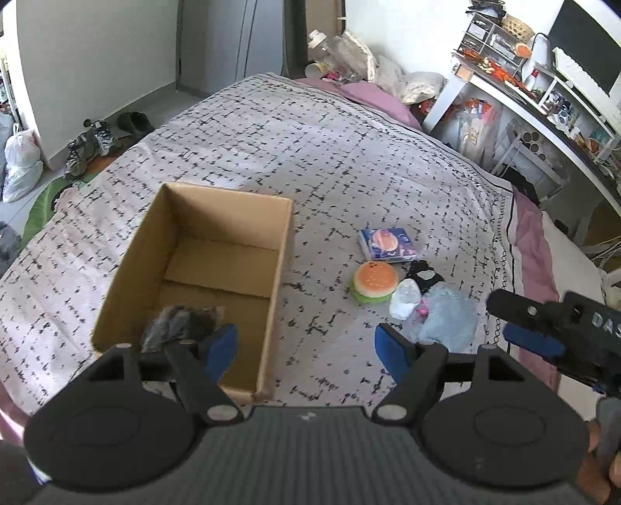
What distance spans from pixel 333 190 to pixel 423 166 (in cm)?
24.5

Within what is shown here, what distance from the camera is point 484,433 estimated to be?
0.046 m

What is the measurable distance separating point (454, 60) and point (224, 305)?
864 mm

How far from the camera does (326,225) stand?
40.8cm

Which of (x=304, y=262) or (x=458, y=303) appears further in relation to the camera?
(x=304, y=262)

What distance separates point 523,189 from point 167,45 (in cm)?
191.9

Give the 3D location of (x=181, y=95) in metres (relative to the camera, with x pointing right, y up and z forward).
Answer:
(-0.756, 0.980, 1.412)

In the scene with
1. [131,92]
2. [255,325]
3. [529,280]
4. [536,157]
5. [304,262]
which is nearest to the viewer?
[255,325]

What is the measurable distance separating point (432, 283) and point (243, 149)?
0.386 meters

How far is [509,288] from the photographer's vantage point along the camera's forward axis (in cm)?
42.9

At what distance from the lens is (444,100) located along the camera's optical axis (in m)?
0.660

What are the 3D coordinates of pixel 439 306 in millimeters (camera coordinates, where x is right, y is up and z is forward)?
(147, -52, 297)

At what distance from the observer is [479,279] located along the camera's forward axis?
1.371 ft

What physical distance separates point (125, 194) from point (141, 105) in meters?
1.296

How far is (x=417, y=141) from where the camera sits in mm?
614

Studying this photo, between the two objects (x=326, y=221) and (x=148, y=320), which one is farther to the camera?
(x=326, y=221)

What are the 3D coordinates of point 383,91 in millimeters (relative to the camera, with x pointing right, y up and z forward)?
(231, 511, 753)

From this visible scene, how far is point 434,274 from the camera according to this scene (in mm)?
365

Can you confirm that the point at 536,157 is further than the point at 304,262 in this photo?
Yes

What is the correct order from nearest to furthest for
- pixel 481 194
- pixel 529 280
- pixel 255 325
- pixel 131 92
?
pixel 255 325, pixel 529 280, pixel 481 194, pixel 131 92

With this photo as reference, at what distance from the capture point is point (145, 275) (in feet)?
0.911

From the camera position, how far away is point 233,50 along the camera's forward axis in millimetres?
1148

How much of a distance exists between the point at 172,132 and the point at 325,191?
0.320 m
